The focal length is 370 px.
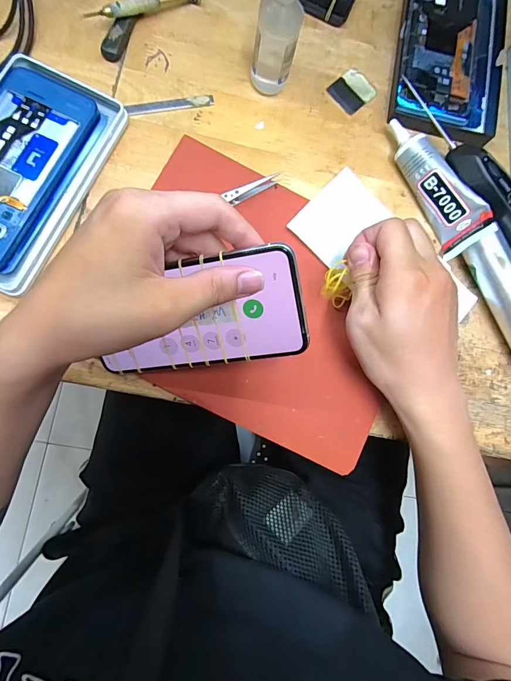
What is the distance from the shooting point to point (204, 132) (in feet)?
1.07

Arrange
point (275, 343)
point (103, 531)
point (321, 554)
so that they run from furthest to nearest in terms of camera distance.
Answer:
1. point (103, 531)
2. point (321, 554)
3. point (275, 343)

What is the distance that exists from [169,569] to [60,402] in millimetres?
834

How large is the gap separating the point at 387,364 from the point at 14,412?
9.08 inches

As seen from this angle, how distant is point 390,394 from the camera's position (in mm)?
261

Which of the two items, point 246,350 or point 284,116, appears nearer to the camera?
point 246,350

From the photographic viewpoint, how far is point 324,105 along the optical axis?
34.7cm

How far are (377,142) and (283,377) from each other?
0.789 ft

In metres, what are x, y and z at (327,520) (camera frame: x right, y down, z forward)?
(0.069, 0.172, 0.353)

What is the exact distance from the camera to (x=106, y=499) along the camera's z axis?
1.360 ft

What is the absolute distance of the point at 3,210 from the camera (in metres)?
0.28

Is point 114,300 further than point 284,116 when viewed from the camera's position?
No

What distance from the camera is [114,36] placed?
1.045 ft

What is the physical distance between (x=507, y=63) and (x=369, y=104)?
0.527 feet

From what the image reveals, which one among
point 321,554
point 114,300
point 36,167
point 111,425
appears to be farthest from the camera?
point 111,425

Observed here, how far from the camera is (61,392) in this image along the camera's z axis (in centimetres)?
98.0

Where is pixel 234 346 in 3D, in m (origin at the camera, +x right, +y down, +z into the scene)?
(-0.014, 0.004, 0.252)

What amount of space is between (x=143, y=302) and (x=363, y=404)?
20.1cm

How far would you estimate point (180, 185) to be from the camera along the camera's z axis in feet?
1.02

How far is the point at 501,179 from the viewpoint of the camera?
318 millimetres

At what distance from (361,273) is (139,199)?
16.5 cm

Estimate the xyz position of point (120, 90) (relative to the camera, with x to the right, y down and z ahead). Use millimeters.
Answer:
(-118, -218, 322)

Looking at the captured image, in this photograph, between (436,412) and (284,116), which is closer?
(436,412)
